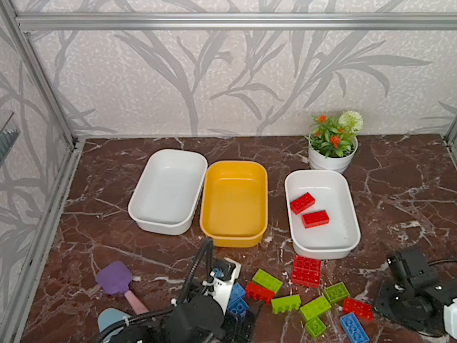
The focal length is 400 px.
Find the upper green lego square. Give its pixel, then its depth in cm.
(337, 292), 90.1 cm
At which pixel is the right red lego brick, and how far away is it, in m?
(298, 206), 1.039 m
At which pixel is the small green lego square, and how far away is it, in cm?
(315, 327), 85.1 cm
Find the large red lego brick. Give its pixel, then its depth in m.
(305, 271), 0.942 m
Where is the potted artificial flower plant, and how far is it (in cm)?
(331, 145), 101.4 cm
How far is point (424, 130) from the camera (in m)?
1.265
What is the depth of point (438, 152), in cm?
120.0
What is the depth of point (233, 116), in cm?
121.4
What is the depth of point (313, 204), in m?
1.064
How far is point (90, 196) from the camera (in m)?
1.098
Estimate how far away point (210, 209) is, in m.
1.058
